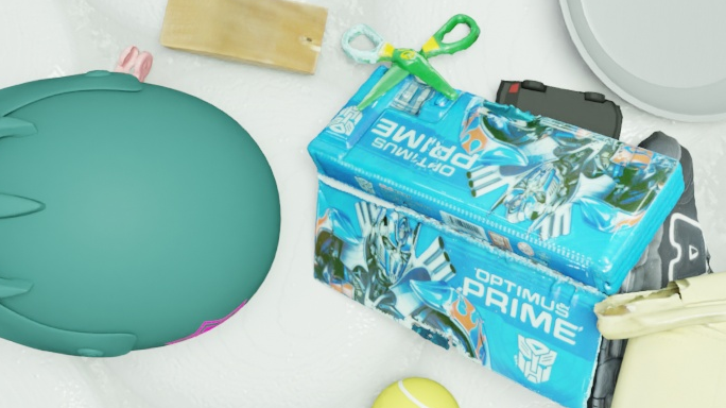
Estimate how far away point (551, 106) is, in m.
0.67
